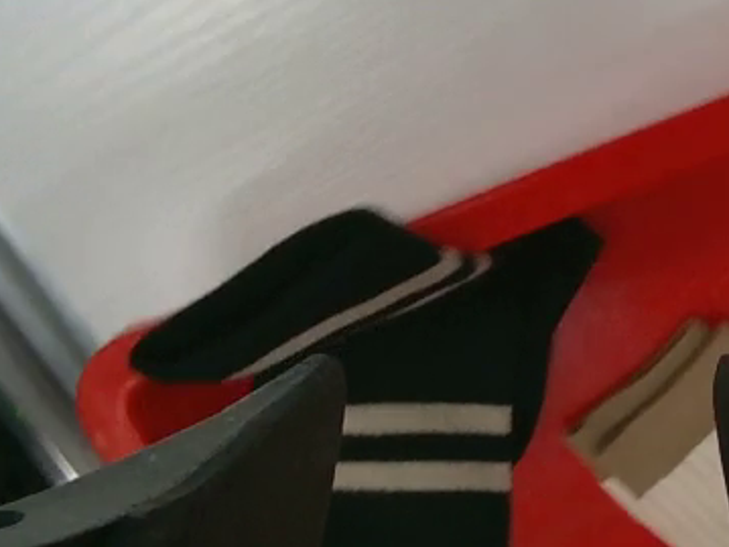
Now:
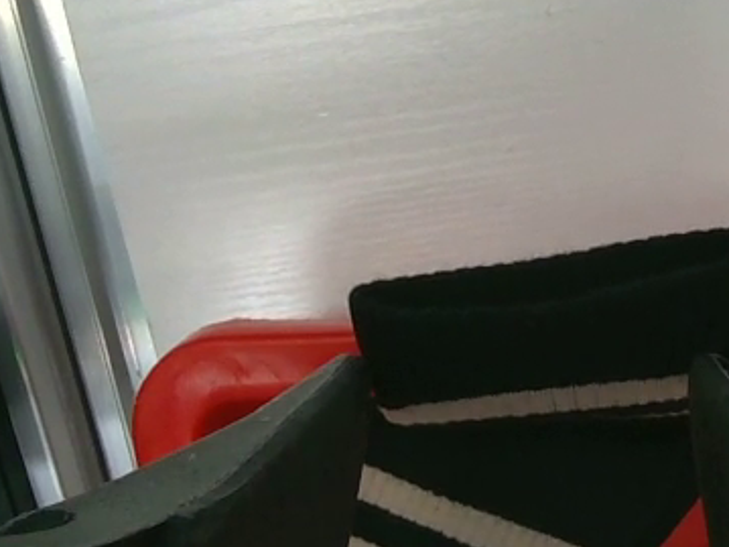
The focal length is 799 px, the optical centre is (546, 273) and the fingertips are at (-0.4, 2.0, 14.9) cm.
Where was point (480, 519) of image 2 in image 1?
[379, 412]
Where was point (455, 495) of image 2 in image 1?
[356, 400]
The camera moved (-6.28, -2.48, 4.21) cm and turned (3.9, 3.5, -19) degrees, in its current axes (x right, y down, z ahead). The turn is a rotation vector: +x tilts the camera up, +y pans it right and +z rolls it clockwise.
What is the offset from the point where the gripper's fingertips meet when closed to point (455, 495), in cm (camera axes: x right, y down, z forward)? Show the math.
In image 1: (356, 400)
Lens distortion: small
With the camera's turn undone = (356, 400) rotated by (-3.9, -3.5, 19) degrees = (261, 379)
Disparity in x = 261 − 455 = -194 px
Pixels from centre = 261 − 546 = -285 px
Depth = (focal length × move right − pixels from centre × move ahead) ÷ disparity = (799 × (-6.28) − (-285) × 4.21) ÷ (-194) = (-5017.72 − (-1199.85)) ÷ (-194) = -3817.87 ÷ (-194) = 19.7 cm
Right of the camera = (x − centre x) × depth ÷ focal length = (455 − 546) × 19.7 ÷ 799 = -2.2 cm
Down from the camera = (y − centre y) × depth ÷ focal length = (495 − 273) × 19.7 ÷ 799 = 5.5 cm
From the fingertips = (right, down, depth) − fingertips = (-2.2, 5.5, 19.7) − (-0.4, 2.0, 14.9) = (-1.8, 3.5, 4.8) cm
Would the fingertips close on that exact spot? no
